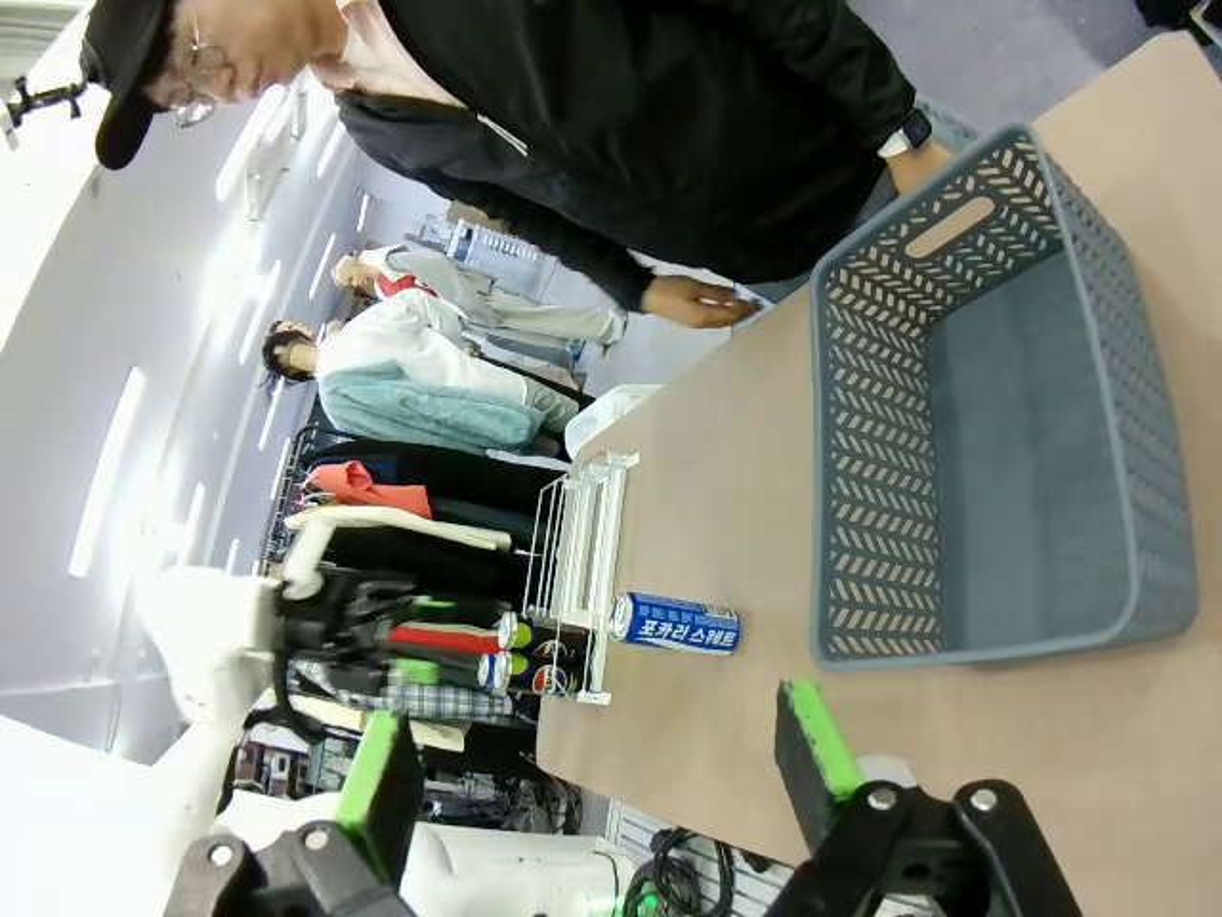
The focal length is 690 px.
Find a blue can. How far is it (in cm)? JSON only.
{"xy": [678, 623], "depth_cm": 71.3}
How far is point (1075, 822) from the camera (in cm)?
31.6
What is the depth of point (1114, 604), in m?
0.34
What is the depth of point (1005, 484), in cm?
44.9
